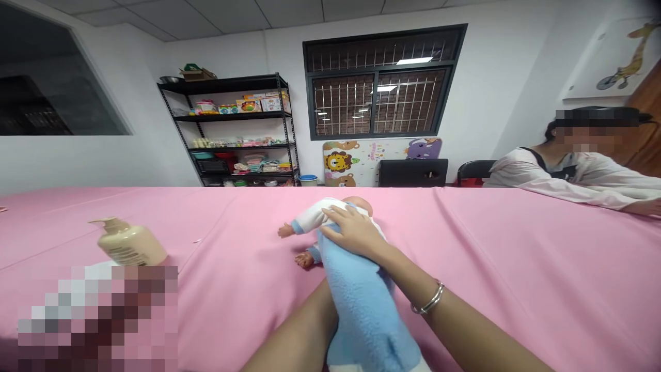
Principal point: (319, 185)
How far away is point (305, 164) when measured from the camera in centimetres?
241.2

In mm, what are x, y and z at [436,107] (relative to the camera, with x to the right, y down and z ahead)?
(1491, -1317, 2098)

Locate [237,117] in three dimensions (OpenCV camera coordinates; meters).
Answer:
(-1.007, -1.106, 2.017)

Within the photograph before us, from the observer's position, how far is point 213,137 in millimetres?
2397

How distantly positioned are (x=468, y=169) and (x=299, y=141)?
72.94 inches

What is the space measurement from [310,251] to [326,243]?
0.393ft

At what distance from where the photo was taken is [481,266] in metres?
0.347

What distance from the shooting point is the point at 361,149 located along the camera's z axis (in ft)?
7.483

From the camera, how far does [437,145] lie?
2.352 m

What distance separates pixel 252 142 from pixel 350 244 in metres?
2.280

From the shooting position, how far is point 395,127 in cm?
253.3

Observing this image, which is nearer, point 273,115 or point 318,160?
point 273,115

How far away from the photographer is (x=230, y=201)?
74.0cm

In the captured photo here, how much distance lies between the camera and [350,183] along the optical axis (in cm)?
239.6

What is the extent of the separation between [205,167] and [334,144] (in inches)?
79.21

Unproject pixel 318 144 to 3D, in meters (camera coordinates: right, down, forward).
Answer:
(-0.008, -0.741, 2.234)

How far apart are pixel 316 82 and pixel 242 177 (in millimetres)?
2017

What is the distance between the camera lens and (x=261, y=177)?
8.079 feet

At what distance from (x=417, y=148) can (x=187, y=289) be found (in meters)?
2.777
